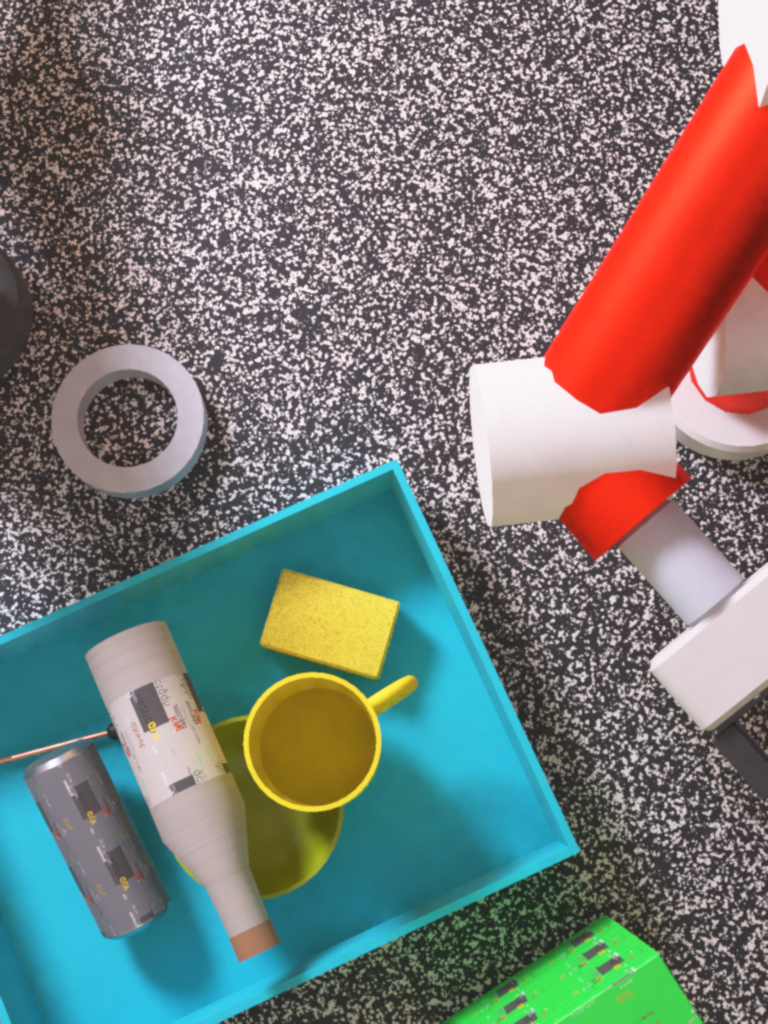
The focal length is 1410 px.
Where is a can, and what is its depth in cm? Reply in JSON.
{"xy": [97, 839], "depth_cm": 96.9}
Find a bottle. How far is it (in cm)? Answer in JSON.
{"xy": [183, 774], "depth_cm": 93.7}
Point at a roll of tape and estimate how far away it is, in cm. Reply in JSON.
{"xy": [105, 374], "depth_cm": 107.1}
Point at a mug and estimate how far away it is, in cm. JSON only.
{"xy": [317, 739], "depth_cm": 99.7}
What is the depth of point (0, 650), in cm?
100.6
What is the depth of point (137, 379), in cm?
109.6
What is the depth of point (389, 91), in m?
1.136
